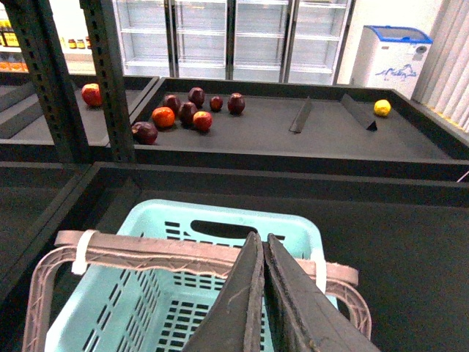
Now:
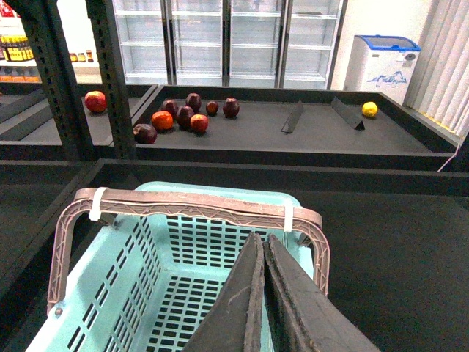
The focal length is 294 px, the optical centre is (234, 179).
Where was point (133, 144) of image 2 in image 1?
[131, 146]
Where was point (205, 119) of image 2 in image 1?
[209, 116]
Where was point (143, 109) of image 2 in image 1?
[144, 104]
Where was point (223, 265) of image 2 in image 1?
hidden
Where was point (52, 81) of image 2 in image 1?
[42, 78]
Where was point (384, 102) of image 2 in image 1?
[397, 100]
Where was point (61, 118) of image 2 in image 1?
[52, 118]
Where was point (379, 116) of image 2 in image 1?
[392, 116]
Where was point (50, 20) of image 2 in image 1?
[39, 9]
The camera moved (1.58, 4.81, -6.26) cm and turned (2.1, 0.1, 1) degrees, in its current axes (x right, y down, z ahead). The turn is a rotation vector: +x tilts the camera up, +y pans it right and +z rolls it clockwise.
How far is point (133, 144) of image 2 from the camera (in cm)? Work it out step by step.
Match in image 1: (131, 146)
Lens distortion: small
Corrected for the turn = (131, 146) rotated by (-2.1, -0.1, -1) degrees = (130, 159)
Shift in y = 159 - 144 = 15 px
Pixels from centre = 159 - 179 = -20 px
Depth = (focal length · move down - pixels from centre · move ahead) / shift = (294 · 4.81 - (-20) · (-6.26)) / 15 = (1414.14 - 125.2) / 15 = 1288.94 / 15 = 85.9 cm
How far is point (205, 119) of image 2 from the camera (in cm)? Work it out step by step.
Match in image 1: (209, 116)
Lens distortion: small
Corrected for the turn = (209, 116) rotated by (-2.1, -0.1, -1) degrees = (208, 128)
Shift in y = 128 - 119 = 9 px, too small to triangulate
Depth ≈ 122.1 cm
